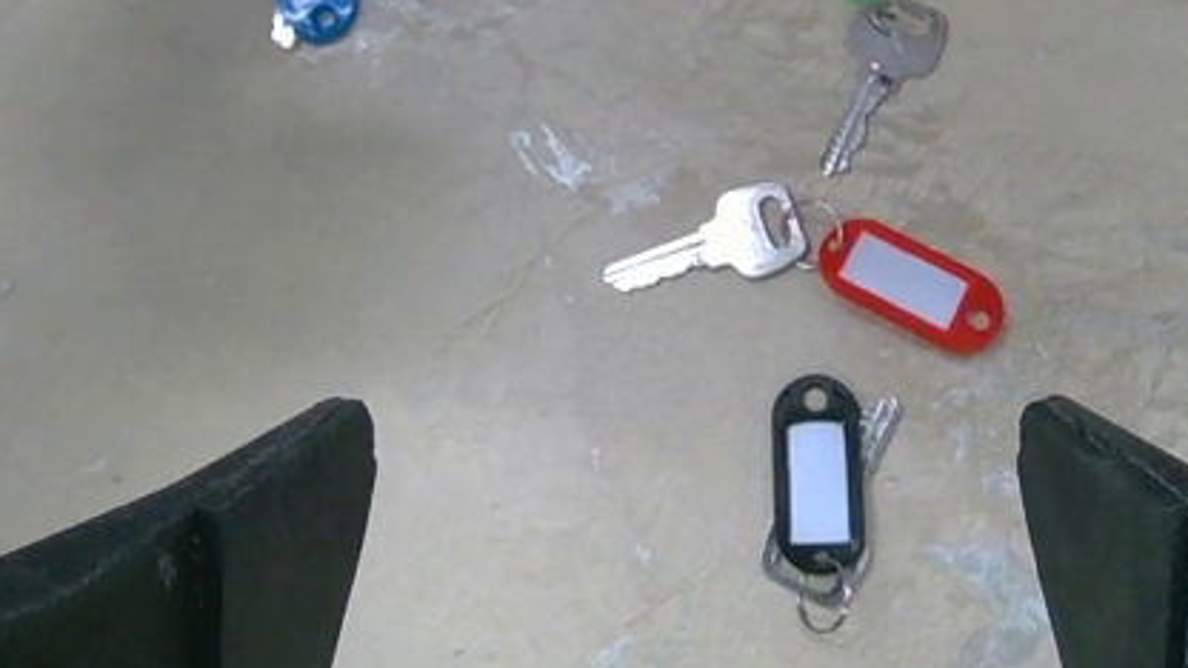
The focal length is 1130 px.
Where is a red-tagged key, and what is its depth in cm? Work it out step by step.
Location: (875, 266)
Opposite edges: (825, 243), (999, 330)
Span in pixels = sqrt((999 - 825)^2 + (330 - 243)^2) = 195 px
True span: about 4.8 cm
Distance = focal length * true span / span in pixels = 1130 * 4.8 / 195 = 27.8 cm
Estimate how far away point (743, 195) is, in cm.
29.4
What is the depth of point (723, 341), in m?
0.289
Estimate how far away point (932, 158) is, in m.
0.291
